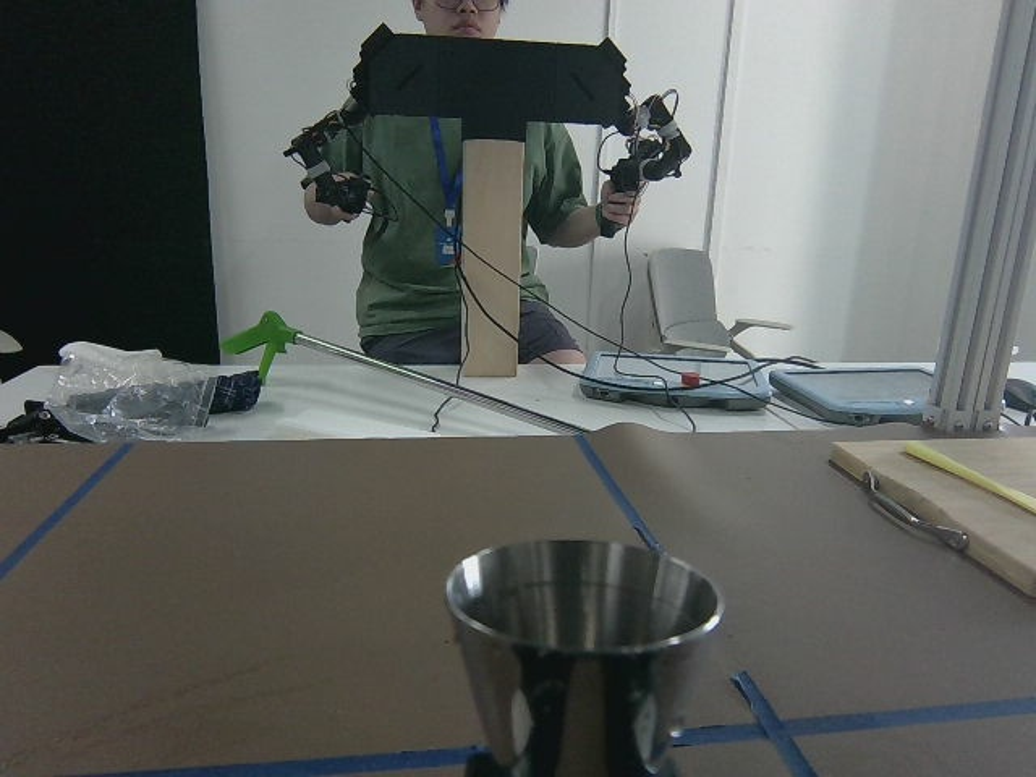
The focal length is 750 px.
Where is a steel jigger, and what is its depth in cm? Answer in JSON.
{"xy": [556, 659], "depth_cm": 20.0}
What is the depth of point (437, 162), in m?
1.518
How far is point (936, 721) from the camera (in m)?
0.347
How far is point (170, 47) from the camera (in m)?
2.145
